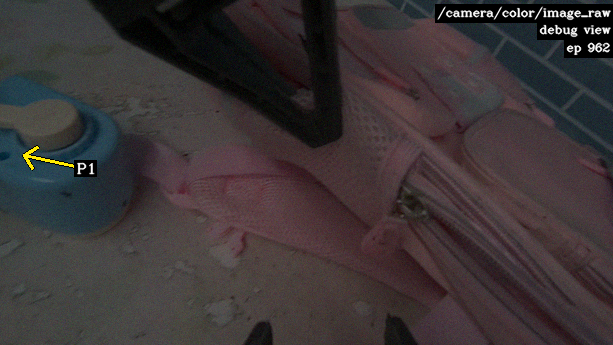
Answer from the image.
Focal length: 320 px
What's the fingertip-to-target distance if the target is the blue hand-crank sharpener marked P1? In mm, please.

176 mm

